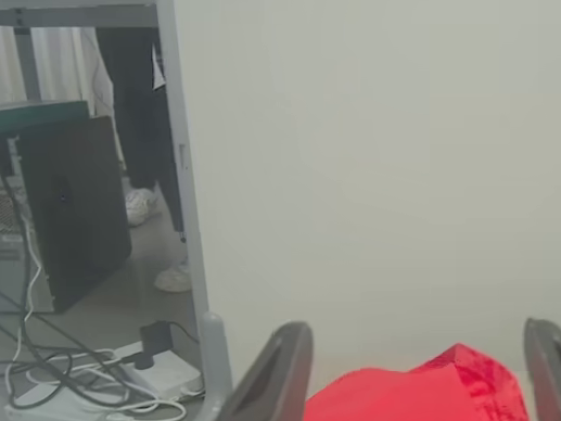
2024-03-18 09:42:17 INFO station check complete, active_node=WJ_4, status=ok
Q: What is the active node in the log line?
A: WJ_4
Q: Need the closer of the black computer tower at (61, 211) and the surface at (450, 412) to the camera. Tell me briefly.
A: The surface at (450, 412).
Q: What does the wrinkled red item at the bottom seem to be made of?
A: Fabric
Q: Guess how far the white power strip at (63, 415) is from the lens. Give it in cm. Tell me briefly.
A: Estimated at 108.4 cm.
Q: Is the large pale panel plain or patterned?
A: Plain
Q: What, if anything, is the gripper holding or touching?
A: Nothing clearly held; red item between its fingers
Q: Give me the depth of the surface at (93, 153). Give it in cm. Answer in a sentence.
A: Its depth is about 176.2 cm.
